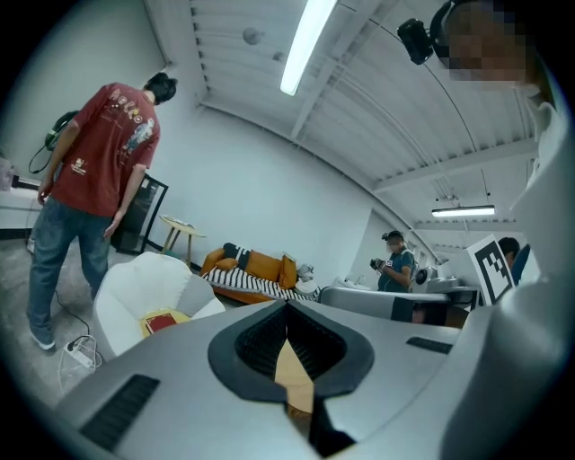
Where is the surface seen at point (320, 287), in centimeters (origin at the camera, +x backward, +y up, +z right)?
(-244.0, -105.3, 62.5)

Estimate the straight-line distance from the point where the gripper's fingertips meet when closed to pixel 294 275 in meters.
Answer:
2.072

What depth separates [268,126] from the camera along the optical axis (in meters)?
2.031

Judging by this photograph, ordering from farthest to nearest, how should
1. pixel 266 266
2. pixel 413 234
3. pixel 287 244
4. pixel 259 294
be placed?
pixel 413 234, pixel 287 244, pixel 266 266, pixel 259 294

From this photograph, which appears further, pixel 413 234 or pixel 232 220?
pixel 413 234

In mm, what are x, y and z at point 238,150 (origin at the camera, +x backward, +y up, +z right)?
(-2099, 1427, -854)

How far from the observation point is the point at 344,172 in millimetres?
2367

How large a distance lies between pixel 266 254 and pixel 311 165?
1.827 m

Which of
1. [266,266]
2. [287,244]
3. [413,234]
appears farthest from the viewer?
[413,234]

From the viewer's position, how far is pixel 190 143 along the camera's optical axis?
73.65 inches

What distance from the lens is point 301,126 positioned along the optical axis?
178.6cm

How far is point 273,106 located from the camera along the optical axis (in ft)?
5.738

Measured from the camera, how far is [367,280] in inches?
108.83

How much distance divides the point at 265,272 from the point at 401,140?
274.6cm

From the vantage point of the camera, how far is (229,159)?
2069mm

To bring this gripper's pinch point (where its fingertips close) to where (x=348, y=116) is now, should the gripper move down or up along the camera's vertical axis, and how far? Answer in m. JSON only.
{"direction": "up", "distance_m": 1.647}

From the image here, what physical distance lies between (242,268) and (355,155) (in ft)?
8.880

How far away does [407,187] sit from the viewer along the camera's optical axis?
81.32 inches

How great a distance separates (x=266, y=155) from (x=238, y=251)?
5.601 ft

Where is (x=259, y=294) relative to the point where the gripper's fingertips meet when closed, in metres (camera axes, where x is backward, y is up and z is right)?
(-1.408, -0.692, -0.343)

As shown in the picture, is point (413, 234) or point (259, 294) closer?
point (259, 294)

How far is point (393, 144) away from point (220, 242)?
3.041 metres

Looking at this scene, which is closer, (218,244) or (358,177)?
(218,244)

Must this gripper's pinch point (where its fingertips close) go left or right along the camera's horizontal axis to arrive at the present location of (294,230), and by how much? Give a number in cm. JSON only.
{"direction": "right", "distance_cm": 11.1}

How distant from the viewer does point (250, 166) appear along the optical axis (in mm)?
2155

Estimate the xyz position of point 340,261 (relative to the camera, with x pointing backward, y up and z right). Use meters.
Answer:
(-2.537, -0.593, 1.034)

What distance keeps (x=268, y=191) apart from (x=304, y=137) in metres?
1.133
